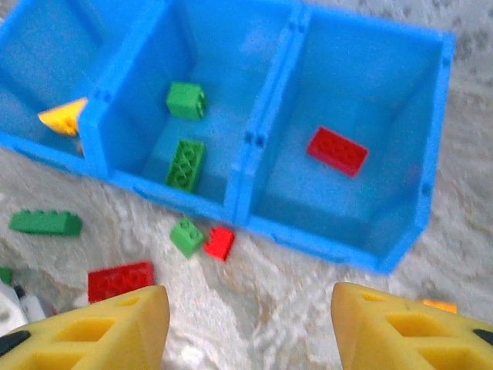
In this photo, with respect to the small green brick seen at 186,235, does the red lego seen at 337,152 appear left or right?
right
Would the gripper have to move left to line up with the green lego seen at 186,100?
yes
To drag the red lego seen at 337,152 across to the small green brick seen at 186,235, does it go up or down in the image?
down
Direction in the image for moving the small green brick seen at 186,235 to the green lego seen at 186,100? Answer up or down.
up
